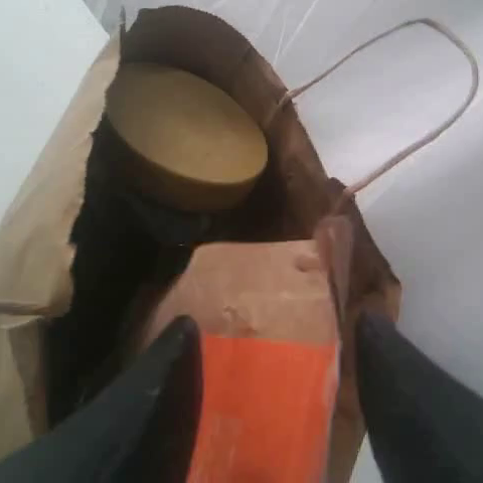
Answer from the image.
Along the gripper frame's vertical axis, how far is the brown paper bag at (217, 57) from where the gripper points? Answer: 6.2 cm up
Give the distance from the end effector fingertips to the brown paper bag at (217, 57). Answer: roughly 21.3 cm
